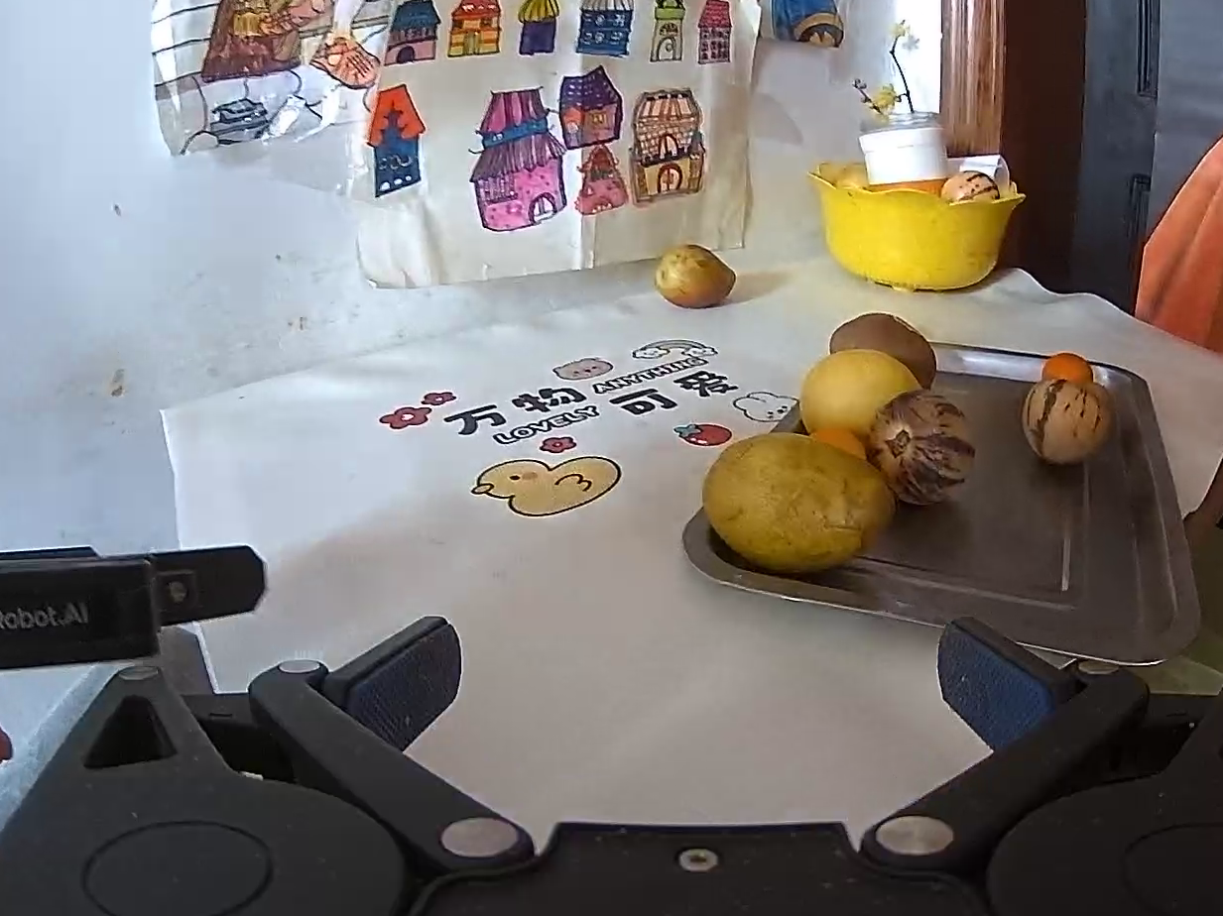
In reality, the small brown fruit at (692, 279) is 6.4cm wide.
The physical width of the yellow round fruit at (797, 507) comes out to 6.6cm.
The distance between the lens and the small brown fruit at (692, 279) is 59.0cm.
